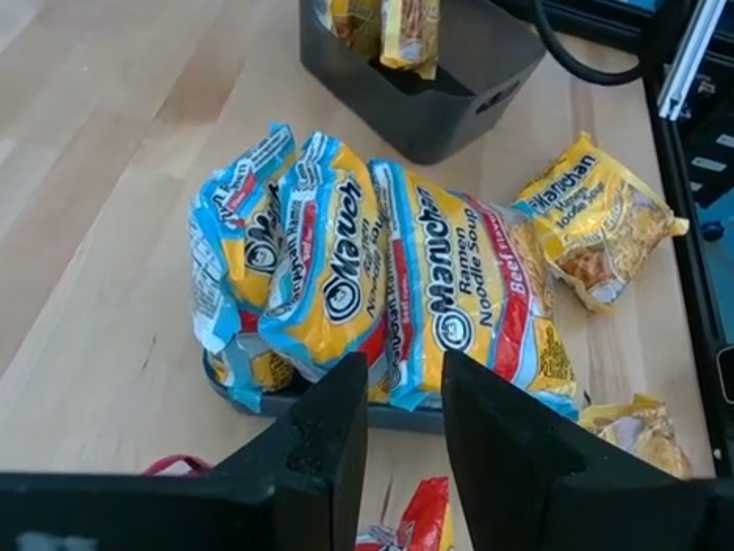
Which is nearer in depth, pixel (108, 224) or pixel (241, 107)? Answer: Pixel (108, 224)
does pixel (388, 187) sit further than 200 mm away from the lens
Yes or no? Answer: Yes
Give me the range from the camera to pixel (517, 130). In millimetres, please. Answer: 506 mm
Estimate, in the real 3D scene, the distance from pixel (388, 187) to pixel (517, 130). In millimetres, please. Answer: 286 mm
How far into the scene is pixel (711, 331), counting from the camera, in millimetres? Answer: 418 mm
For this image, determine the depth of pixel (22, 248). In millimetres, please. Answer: 334 mm
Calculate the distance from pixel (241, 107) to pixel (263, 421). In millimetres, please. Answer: 277 mm
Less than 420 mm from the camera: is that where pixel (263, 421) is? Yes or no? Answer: Yes
